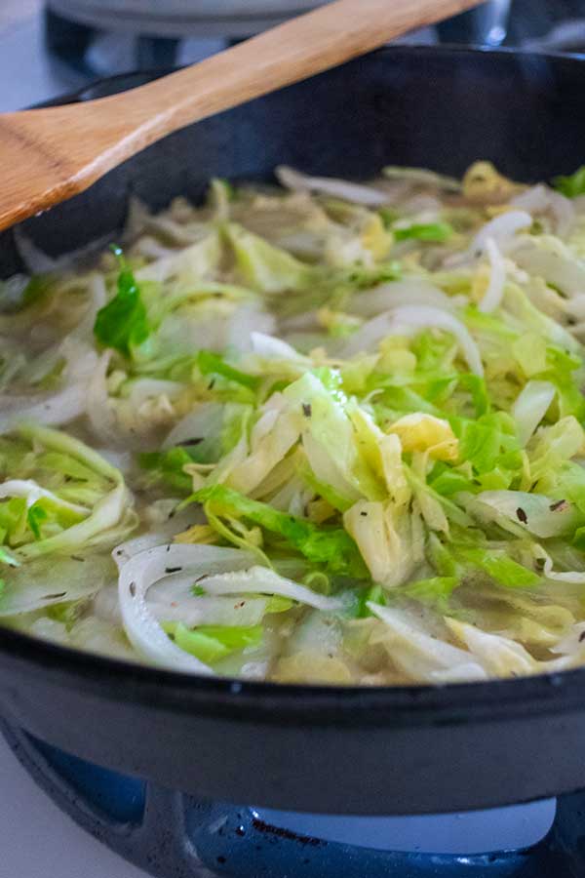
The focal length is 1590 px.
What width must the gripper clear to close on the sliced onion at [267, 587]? Around 0.8 centimetres.
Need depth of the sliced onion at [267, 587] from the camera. Around 54.3 centimetres.
